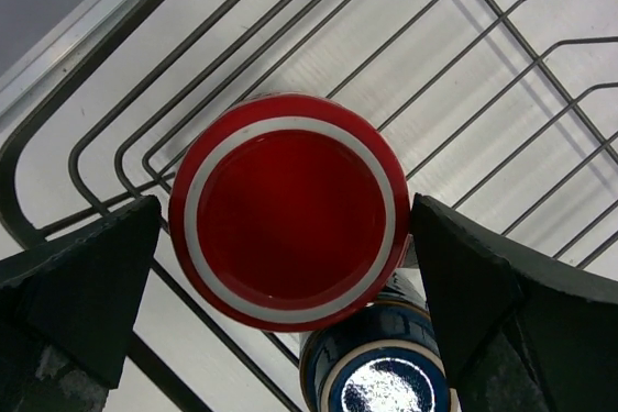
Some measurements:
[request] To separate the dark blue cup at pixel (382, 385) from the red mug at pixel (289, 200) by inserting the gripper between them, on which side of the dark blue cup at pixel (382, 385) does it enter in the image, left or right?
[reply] left
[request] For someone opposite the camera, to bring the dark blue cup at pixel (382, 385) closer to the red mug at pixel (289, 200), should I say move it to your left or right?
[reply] right
